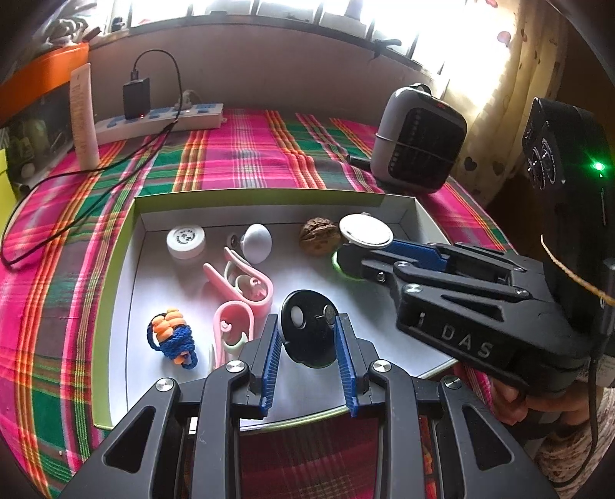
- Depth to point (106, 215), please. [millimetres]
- The distance from the camera to point (106, 215) is 157 millimetres.
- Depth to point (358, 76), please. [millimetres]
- The distance from the camera to point (358, 76) is 433 millimetres.
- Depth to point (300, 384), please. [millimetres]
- The distance from the camera to point (300, 384) is 117 millimetres.
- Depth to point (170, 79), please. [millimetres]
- The distance from the camera to point (170, 79) is 316 millimetres.
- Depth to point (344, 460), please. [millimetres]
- The distance from the camera to point (344, 460) is 93 millimetres.
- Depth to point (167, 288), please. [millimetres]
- The distance from the camera to point (167, 288) is 132 millimetres.
